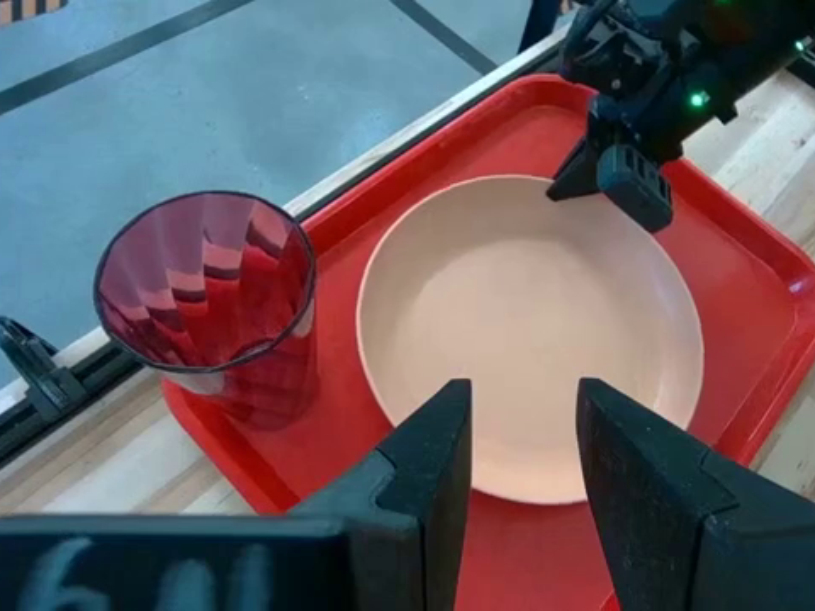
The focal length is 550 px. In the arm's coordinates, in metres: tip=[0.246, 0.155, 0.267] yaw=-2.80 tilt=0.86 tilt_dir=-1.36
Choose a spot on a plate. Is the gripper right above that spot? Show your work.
Plate: at (523, 291)
Where the gripper would land: (435, 548)
Gap right in the picture ≈ 0.062 m
Gap up in the picture ≈ 0.187 m
Picture right, in the arm's axes = (cos(yaw), sin(yaw)) = (cos(-2.80), sin(-2.80)) = (-0.942, -0.335)
Picture up, in the arm's axes = (-sin(yaw), cos(yaw)) = (0.335, -0.942)
Move = gap right × picture right + gap up × picture up = 0.062 × (-0.942, -0.335) + 0.187 × (0.335, -0.942) = (0.004, -0.197) m
New position = tip + move = (0.246, 0.155) + (0.004, -0.197) = (0.250, -0.042) m
Distance to move = √(0.004² + (-0.197)²) = 0.197 m
Lined up (within 0.02 m)? 0.197 ≥ 0.02, so no
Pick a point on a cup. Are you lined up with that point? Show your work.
Cup: at (202, 287)
Where the gripper would land: (435, 548)
Gap right in the picture ≈ -0.136 m
Gap up in the picture ≈ 0.116 m
Picture right, in the arm's axes = (cos(yaw), sin(yaw)) = (cos(-2.80), sin(-2.80)) = (-0.942, -0.335)
Picture up, in the arm's axes = (-sin(yaw), cos(yaw)) = (0.335, -0.942)
Move = gap right × picture right + gap up × picture up = -0.136 × (-0.942, -0.335) + 0.116 × (0.335, -0.942) = (0.167, -0.064) m
New position = tip + move = (0.246, 0.155) + (0.167, -0.064) = (0.413, 0.091) m
Distance to move = √(0.167² + (-0.064)²) = 0.179 m
Lined up (within 0.02 m)? 0.179 ≥ 0.02, so no
